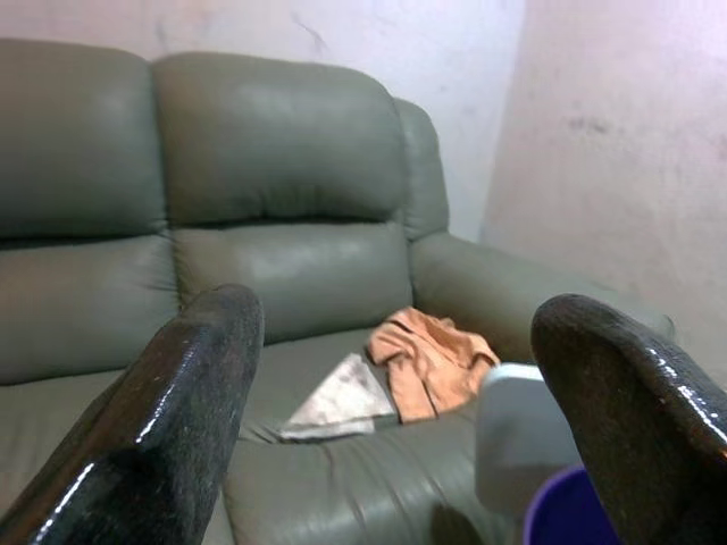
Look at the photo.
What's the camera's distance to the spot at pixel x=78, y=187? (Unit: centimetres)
81.6 cm.
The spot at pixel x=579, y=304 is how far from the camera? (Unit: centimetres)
9.1 cm.
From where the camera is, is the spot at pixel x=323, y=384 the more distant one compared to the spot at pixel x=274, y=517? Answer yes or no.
Yes.
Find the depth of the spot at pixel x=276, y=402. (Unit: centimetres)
76.1 cm.
